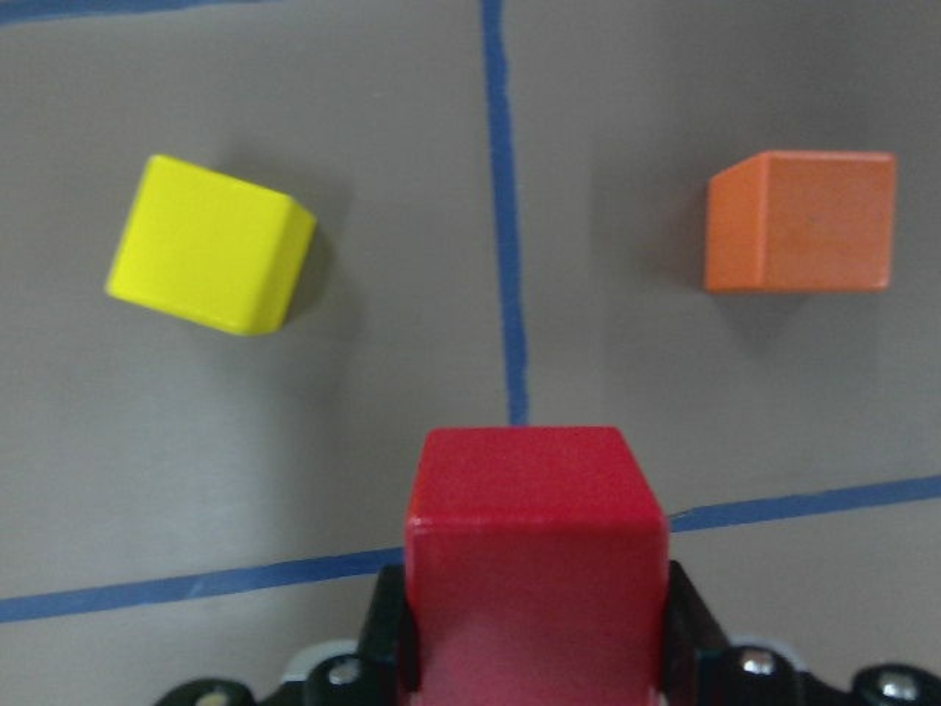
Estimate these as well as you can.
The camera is 267 millimetres above the work surface.
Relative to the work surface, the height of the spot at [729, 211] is 23 millimetres.
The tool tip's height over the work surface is 113 millimetres.
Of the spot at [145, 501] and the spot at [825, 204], the spot at [145, 501] is lower.
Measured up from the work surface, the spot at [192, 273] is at 39 millimetres.
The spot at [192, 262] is 39 millimetres above the work surface.
